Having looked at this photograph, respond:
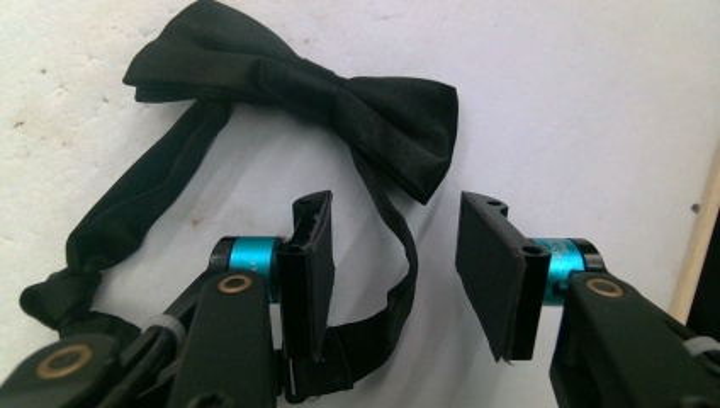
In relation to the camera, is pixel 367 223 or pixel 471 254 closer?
pixel 471 254

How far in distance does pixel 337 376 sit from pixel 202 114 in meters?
0.09

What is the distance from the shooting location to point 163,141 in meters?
0.11

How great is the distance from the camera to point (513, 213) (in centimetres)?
11.7

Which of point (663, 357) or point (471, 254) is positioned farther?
point (471, 254)

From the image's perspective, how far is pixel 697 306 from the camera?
0.11 meters

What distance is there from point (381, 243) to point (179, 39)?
3.48 inches

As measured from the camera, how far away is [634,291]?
64mm

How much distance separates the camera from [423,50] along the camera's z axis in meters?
0.13

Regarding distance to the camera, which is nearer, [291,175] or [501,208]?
[501,208]

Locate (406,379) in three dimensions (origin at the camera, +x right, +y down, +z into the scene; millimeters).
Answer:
(14, 50, 103)

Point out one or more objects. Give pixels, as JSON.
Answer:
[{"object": "black bow tie", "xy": [289, 94]}]

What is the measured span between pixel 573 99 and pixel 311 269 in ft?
0.37

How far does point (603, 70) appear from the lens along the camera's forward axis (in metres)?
0.13

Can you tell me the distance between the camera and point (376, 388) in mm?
102

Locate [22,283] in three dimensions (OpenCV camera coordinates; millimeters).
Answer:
(-99, 24, 107)

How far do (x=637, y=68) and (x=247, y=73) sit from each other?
13.7 cm

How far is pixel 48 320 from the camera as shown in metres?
0.09
